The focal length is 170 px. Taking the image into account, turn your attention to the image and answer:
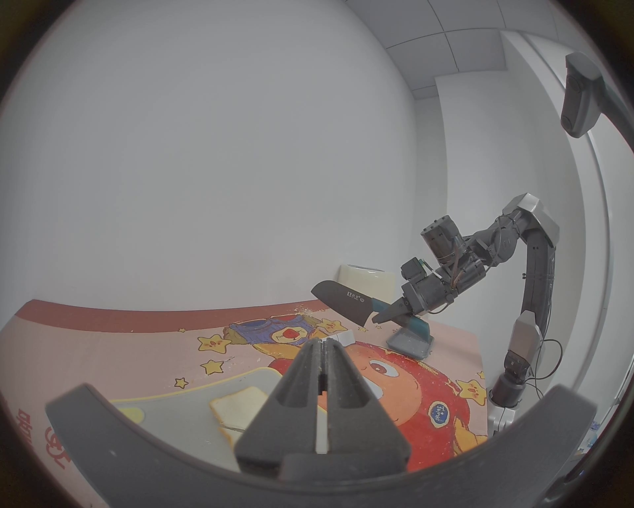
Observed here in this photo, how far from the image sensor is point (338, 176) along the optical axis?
696 millimetres

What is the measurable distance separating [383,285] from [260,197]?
0.572 metres

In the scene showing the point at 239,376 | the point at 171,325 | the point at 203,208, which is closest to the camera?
the point at 239,376

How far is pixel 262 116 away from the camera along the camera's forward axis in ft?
1.424

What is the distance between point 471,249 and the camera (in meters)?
0.227

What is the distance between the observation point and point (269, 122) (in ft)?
1.498

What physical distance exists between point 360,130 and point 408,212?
806mm

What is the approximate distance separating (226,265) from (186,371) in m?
0.291

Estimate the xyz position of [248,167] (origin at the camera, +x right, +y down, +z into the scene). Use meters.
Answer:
(-0.199, -0.246, 0.441)

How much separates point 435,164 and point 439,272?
1623 millimetres

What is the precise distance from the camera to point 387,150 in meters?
0.964

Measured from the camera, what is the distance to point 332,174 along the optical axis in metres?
0.670

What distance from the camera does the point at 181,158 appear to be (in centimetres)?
31.6

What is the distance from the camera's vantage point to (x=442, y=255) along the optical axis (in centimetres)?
24.1

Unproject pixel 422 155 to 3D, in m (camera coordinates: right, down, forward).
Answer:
(1.014, -0.956, 1.391)

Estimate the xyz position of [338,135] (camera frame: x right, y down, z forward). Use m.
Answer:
(0.086, -0.516, 0.663)

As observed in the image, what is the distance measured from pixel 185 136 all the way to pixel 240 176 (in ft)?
0.602

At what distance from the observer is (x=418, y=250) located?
4.573 feet

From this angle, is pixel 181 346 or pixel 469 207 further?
pixel 469 207

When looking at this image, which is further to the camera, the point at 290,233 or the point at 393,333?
the point at 290,233

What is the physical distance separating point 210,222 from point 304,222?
31.4 cm

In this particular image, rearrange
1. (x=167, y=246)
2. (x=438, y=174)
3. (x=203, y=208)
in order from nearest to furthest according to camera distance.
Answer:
(x=167, y=246) → (x=203, y=208) → (x=438, y=174)

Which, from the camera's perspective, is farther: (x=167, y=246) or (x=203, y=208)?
(x=203, y=208)
